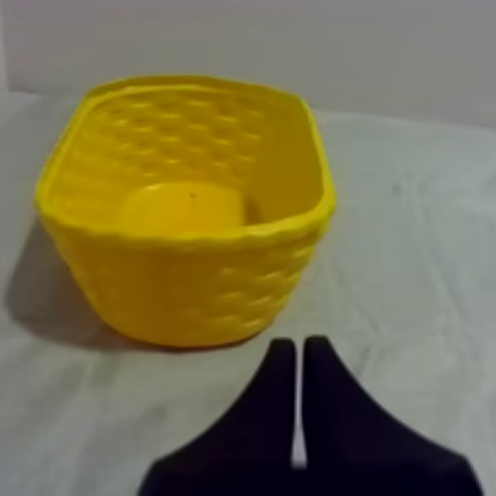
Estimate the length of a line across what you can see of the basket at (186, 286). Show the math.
Actual span ~ 17.2 cm
Edges: (40, 211), (331, 211)
Apparent span = 331 - 40 = 291 px
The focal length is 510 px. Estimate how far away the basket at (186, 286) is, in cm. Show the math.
Distance = focal length * actual span / apparent span = 510 * 17.2 / 291 = 30.1 cm
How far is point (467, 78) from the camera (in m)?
0.668
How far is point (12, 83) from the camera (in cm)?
63.1
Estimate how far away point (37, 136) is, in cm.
56.1
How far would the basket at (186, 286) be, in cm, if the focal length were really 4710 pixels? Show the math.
Distance = focal length * actual span / apparent span = 4710 * 17.2 / 291 = 278.4 cm
